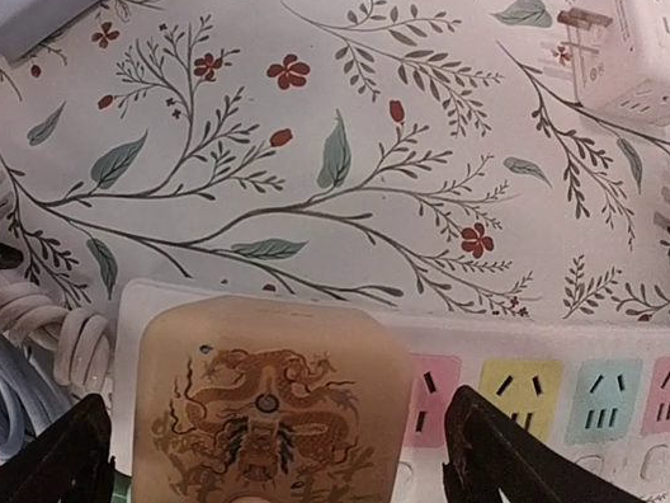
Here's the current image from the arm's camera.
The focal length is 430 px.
<question>Suppose a hand presses on the camera-view left side of the power strip at column 595, row 398 and shoves it sideways; will the power strip at column 595, row 398 go away from the gripper or toward the gripper?</question>
<answer>away from the gripper</answer>
<question>To reach the power strip at column 595, row 398 from the image centre, should the gripper move away from or towards the image's left edge?</question>
<answer>away from</answer>
